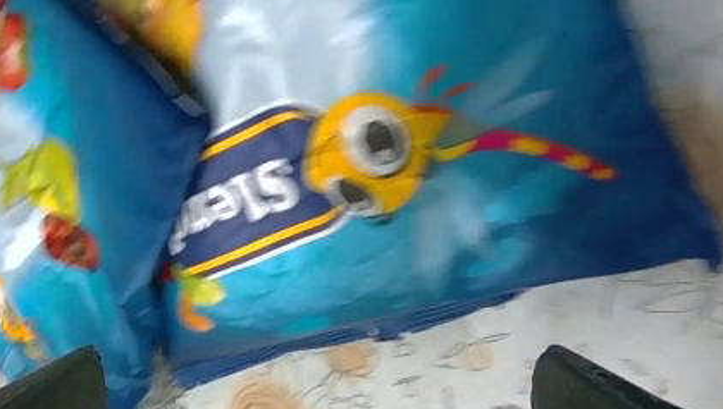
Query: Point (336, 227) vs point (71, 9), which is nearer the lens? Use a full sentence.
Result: Looking at point (336, 227) and point (71, 9), what sits nearer the lens is point (336, 227).
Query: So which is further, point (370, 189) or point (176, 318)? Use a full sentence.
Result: Between point (370, 189) and point (176, 318), the more distant from the lens is point (176, 318).
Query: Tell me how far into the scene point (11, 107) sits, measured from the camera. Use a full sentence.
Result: The camera sees point (11, 107) at a depth of 26.8 centimetres.
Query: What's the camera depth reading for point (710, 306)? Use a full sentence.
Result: Along the camera's viewing axis, point (710, 306) is 20.3 centimetres out.
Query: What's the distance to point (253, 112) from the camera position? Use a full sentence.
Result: Seen from the camera, point (253, 112) lies at a depth of 20.8 centimetres.
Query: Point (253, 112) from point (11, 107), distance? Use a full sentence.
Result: In the real scene, point (253, 112) and point (11, 107) are separated by 11.6 centimetres, point to point.
